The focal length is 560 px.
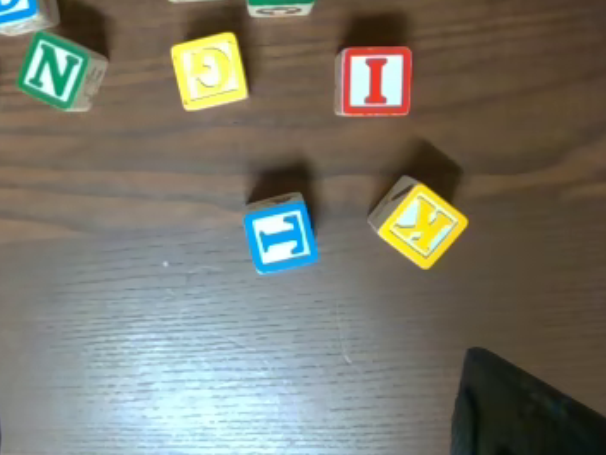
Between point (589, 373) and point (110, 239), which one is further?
point (589, 373)

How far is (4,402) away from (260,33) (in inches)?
10.07

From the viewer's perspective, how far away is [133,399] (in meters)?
0.312

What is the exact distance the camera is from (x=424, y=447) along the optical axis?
0.328 metres

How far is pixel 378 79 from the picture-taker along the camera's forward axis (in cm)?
25.5

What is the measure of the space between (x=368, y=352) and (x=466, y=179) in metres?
0.105

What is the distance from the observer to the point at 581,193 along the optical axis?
0.303 metres

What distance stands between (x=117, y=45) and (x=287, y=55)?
8.7 centimetres

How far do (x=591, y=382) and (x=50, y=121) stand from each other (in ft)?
1.044

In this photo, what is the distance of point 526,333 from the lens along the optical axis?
1.042 feet

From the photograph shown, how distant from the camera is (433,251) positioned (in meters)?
0.273

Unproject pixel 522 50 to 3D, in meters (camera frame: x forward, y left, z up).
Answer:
(0.287, -0.104, 0.086)

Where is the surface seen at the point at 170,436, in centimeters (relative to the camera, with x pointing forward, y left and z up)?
(31.9, 7.7, -12.1)

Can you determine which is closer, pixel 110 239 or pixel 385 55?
pixel 385 55

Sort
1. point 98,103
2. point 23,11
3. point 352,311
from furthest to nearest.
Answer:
point 352,311
point 98,103
point 23,11

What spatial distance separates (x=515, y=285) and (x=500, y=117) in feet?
0.287

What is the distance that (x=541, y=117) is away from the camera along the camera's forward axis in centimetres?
29.4

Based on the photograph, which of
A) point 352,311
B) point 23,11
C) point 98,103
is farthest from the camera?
point 352,311

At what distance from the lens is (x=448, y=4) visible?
28.0 centimetres

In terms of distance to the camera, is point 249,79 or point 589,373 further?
point 589,373

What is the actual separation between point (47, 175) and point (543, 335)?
27.7cm

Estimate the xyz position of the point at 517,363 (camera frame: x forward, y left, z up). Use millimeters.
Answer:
(321, -111, -72)

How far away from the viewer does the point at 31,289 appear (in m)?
0.295
